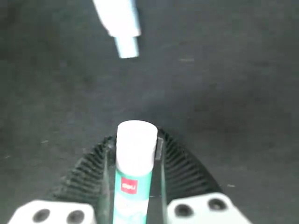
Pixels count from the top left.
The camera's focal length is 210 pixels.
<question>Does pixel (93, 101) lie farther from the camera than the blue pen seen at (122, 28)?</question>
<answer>Yes.</answer>
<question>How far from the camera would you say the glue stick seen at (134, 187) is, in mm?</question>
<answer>That's 120 mm.</answer>
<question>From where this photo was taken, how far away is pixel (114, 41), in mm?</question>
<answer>Estimated at 113 mm.</answer>
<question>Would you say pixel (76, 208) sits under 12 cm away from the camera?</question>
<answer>Yes.</answer>
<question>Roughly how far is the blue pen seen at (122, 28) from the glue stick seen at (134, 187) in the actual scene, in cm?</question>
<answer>Best guess: 9 cm.</answer>
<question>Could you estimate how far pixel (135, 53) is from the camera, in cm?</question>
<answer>About 11 cm.</answer>
